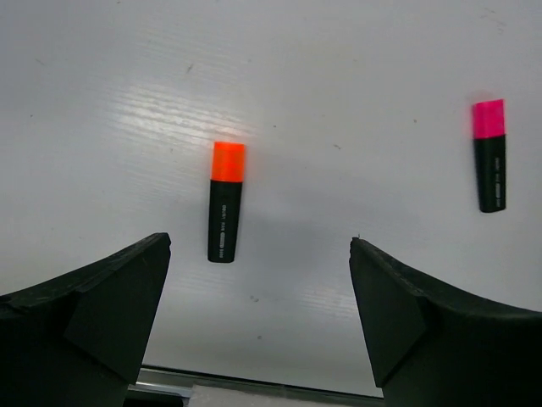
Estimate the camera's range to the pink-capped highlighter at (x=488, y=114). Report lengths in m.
That's 0.298 metres.

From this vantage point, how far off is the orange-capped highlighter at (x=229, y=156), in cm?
27.8 centimetres, roughly.

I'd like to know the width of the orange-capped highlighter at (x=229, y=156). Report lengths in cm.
Just about 2.5 centimetres.

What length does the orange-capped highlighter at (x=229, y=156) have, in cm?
Probably 10.4 centimetres.

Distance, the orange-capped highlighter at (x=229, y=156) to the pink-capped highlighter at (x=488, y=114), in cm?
Roughly 23.6 centimetres in a straight line.

